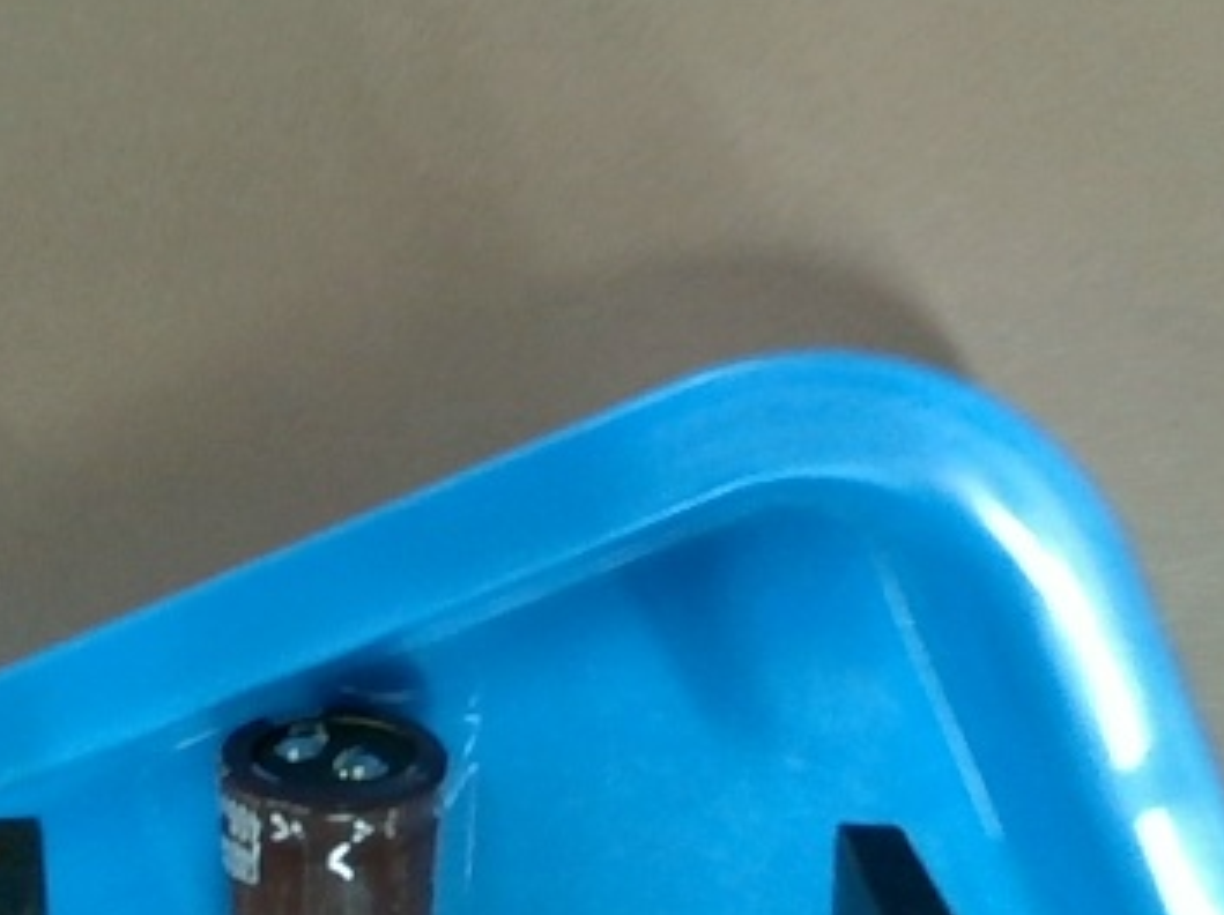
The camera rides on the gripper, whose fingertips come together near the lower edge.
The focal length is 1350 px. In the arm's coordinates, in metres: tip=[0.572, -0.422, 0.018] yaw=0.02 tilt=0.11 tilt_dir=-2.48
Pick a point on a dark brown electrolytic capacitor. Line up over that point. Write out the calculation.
Dark brown electrolytic capacitor: pixel (331, 809)
Spot straight below the gripper: (448, 867)
Gap right in the image ≈ -0.013 m
Gap up in the image ≈ 0.012 m
Image right, in the arm's axes = (cos(yaw), sin(yaw)) = (cos(0.02), sin(0.02)) = (1.000, 0.020)
Image up, in the arm's axes = (-sin(yaw), cos(yaw)) = (-0.020, 1.000)
Move = gap right × image right + gap up × image up = -0.013 × (1.000, 0.020) + 0.012 × (-0.020, 1.000) = (-0.013, 0.012) m
Target = tip + move = (0.572, -0.422) + (-0.013, 0.012) = (0.559, -0.410) m
Distance to move = √((-0.013)² + 0.012²) = 0.018 m
Lined up already (within 0.02 m)? 0.018 < 0.02, so yes
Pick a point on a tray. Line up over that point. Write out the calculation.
Tray: pixel (795, 597)
Spot straight below the gripper: (448, 867)
Gap right in the image ≈ 0.045 m
Gap up in the image ≈ 0.031 m
Image right, in the arm's axes = (cos(yaw), sin(yaw)) = (cos(0.02), sin(0.02)) = (1.000, 0.020)
Image up, in the arm's axes = (-sin(yaw), cos(yaw)) = (-0.020, 1.000)
Move = gap right × image right + gap up × image up = 0.045 × (1.000, 0.020) + 0.031 × (-0.020, 1.000) = (0.044, 0.032) m
Target = tip + move = (0.572, -0.422) + (0.044, 0.032) = (0.616, -0.390) m
Distance to move = √(0.044² + 0.032²) = 0.054 m
Lined up already (within 0.02 m)? 0.054 ≥ 0.02, so no
